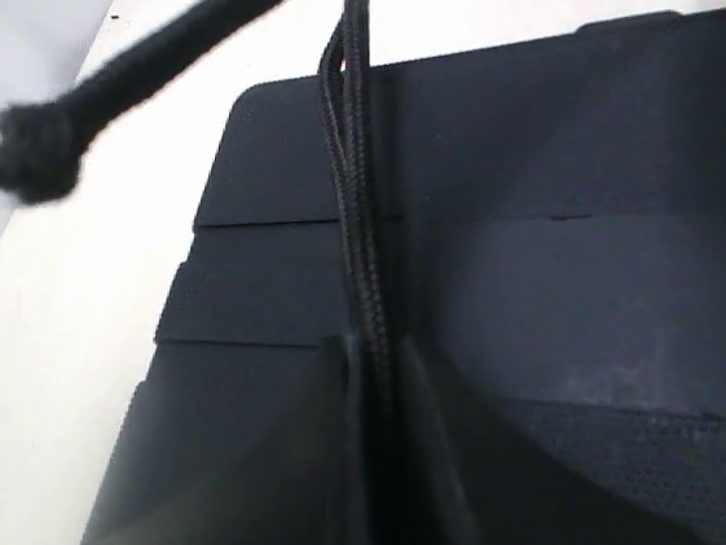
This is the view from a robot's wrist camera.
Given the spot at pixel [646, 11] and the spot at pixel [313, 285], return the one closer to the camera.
spot at pixel [313, 285]
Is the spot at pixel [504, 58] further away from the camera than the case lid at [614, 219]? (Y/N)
Y.
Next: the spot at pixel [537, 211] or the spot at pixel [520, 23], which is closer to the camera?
spot at pixel [537, 211]
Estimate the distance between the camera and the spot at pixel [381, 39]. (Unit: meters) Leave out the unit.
0.304
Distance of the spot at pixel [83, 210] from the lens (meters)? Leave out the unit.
0.352
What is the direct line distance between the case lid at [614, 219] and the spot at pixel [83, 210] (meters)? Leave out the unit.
0.296
